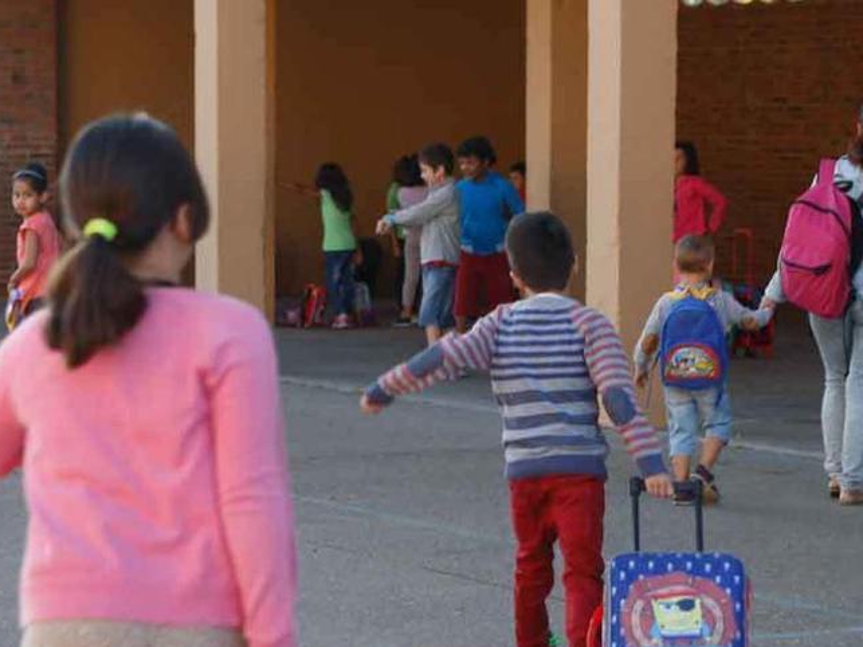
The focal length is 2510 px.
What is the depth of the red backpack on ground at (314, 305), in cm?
2171.9
